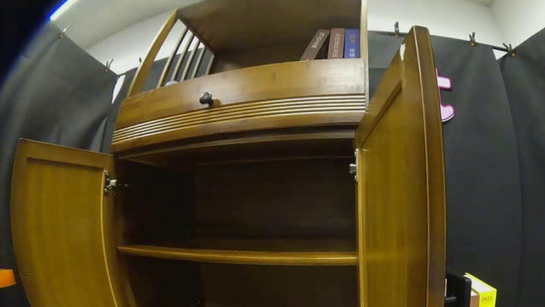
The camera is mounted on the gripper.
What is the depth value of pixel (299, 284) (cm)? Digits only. 73.5
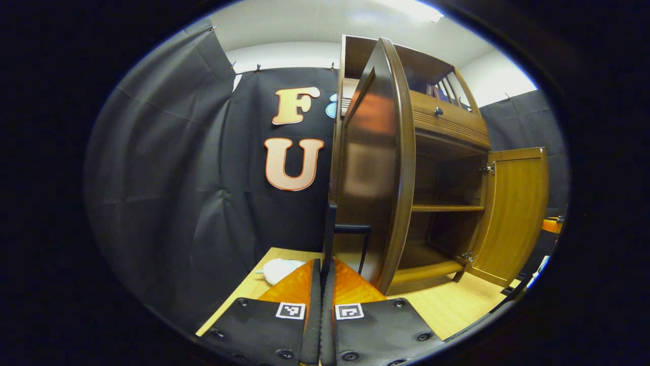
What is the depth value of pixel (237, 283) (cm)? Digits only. 76.2
